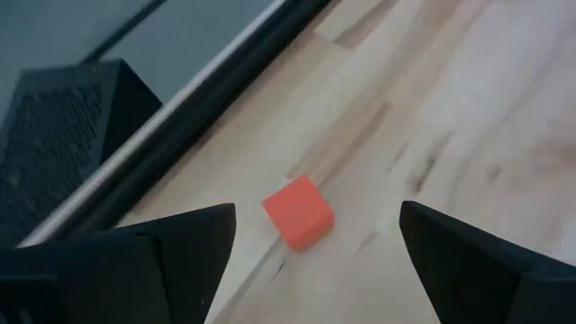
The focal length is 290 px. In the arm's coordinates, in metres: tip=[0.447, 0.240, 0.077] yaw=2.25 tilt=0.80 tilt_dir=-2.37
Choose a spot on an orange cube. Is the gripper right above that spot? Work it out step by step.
Orange cube: pixel (299, 211)
Where the gripper would land: (320, 248)
Gap right in the image ~ -0.011 m
Gap up in the image ~ 0.014 m
Image right, in the arm's axes = (cos(yaw), sin(yaw)) = (cos(2.25), sin(2.25)) = (-0.628, 0.778)
Image up, in the arm's axes = (-sin(yaw), cos(yaw)) = (-0.778, -0.628)
Move = gap right * image right + gap up * image up = -0.011 * (-0.628, 0.778) + 0.014 * (-0.778, -0.628) = (-0.004, -0.017) m
Goal = tip + move = (0.447, 0.240) + (-0.004, -0.017) = (0.443, 0.223) m
Distance to move = sqrt((-0.004)**2 + (-0.017)**2) = 0.017 m
Lined up (within 0.02 m)? 0.017 < 0.02, so yes
